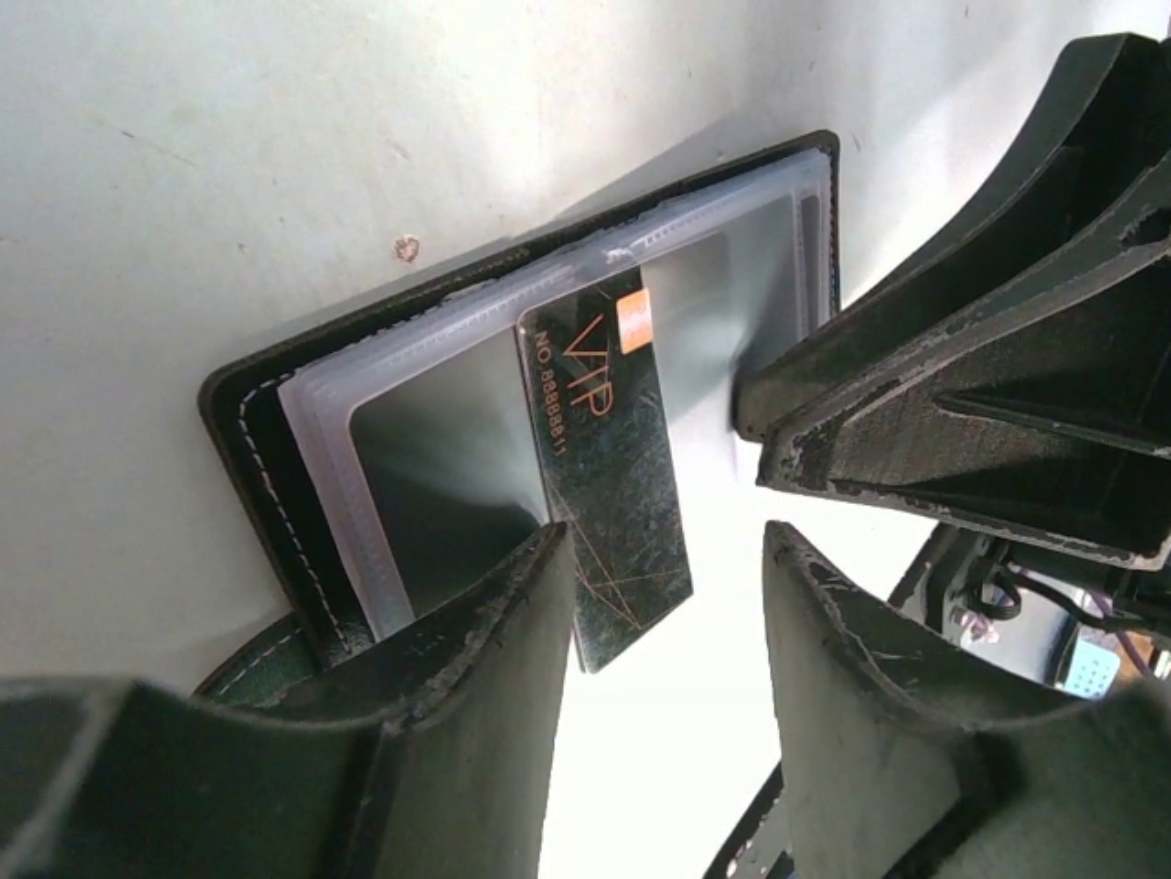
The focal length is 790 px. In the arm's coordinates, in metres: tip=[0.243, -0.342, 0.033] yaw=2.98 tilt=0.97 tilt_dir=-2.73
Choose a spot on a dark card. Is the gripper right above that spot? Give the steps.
Dark card: at (584, 337)
Where the gripper would land: (591, 506)
Error right in the image ≈ -0.001 m
Error up in the image ≈ 0.035 m
Image right, in the arm's axes = (cos(yaw), sin(yaw)) = (cos(2.98), sin(2.98)) = (-0.987, 0.161)
Image up, in the arm's axes = (-sin(yaw), cos(yaw)) = (-0.161, -0.987)
Move = error right * image right + error up * image up = -0.001 * (-0.987, 0.161) + 0.035 * (-0.161, -0.987) = (-0.005, -0.035) m
Target = tip + move = (0.243, -0.342) + (-0.005, -0.035) = (0.238, -0.377) m
Distance to move = sqrt((-0.005)^2 + (-0.035)^2) = 0.035 m
Lined up (within 0.02 m)? 0.035 >= 0.02, so no
